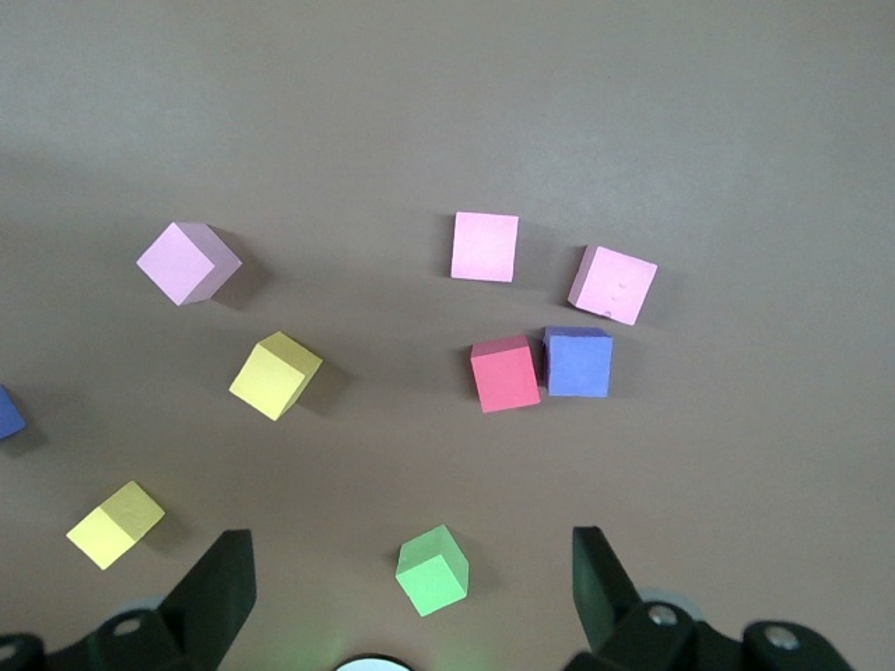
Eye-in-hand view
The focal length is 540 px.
Q1. How far forward must the end effector still travel before its fingertips come level with the yellow block @ x=277, y=371?
A1. 39.3 centimetres.

Q2. What's the lateral misalignment of the pink cube @ x=501, y=362 relative to the jaws?
A2. Right by 6.4 centimetres.

Q3. Compute the up-down displacement of the pink block @ x=613, y=280 from the gripper's pointing axis in the end effector's frame.
A3. Up by 7.3 centimetres.

Q4. Before grasping the pink block @ x=613, y=280, should you move the gripper right?
A4. Yes.

Q5. How far forward, along the gripper's axis, is the pink block @ x=613, y=280 from the tips of the jaws?
A5. 35.9 centimetres.

Q6. What's the along-axis gap between the gripper tips and the pink cube @ x=501, y=362?
A6. 37.6 centimetres.

